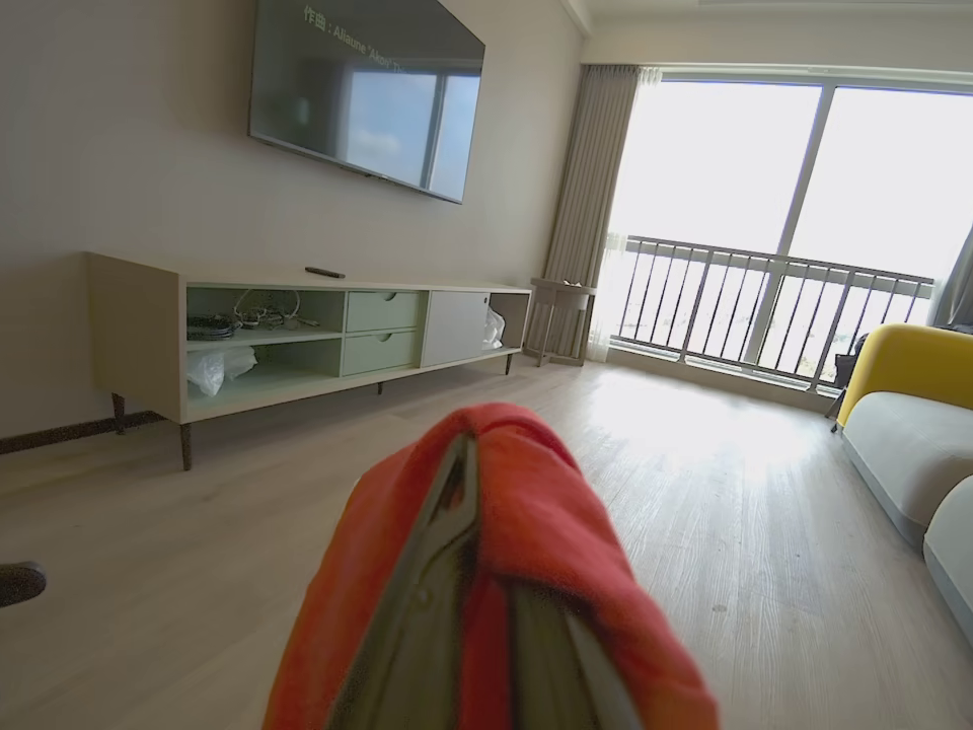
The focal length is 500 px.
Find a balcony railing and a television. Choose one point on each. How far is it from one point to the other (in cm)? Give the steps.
Balcony railing: at (764, 312), depth ≈ 319.9 cm
Television: at (368, 64), depth ≈ 175.7 cm
Difference across the image ≈ 232.3 cm
Depth difference = 319.9 − 175.7 = 144.2 cm
Straight-line distance = √(difference across the image² + depth difference²) = √(232.3² + 144.2²) = 273.4 cm
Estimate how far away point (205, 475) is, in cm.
130.6
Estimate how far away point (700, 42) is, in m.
2.996
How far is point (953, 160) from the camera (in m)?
2.684
